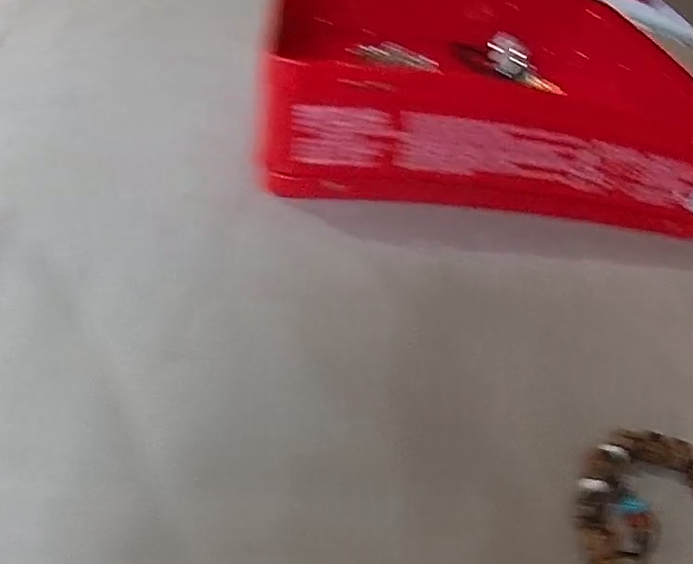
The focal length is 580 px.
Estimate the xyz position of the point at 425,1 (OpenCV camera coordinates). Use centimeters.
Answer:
(5.6, -22.2, 40.4)

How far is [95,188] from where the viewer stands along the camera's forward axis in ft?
0.85

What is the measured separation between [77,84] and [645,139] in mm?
335

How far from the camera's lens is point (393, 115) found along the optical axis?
233 millimetres

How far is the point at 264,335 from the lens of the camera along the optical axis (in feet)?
0.67

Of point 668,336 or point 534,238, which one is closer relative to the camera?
point 668,336

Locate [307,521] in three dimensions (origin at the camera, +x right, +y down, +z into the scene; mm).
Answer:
(-12, 69, 155)

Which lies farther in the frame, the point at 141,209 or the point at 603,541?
the point at 141,209

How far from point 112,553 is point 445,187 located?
203 millimetres

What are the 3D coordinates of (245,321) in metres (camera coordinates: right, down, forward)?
(-0.037, 0.014, 0.207)

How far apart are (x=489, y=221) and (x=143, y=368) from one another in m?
0.17

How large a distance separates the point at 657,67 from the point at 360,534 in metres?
0.36

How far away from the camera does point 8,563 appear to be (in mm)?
134

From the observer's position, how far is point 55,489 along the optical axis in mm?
153

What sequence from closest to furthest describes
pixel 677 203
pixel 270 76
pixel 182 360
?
1. pixel 182 360
2. pixel 270 76
3. pixel 677 203

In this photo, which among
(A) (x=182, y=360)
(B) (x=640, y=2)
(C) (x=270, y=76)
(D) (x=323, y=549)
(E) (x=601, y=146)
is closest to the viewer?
(D) (x=323, y=549)

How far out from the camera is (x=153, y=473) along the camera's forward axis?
16.1 centimetres

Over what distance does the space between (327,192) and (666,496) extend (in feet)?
0.62

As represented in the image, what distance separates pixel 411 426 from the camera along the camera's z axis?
7.16 inches

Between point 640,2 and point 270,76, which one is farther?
point 640,2

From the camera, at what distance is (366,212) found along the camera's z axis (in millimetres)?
257

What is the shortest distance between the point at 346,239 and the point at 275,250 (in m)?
0.03

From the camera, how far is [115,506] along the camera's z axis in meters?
0.15
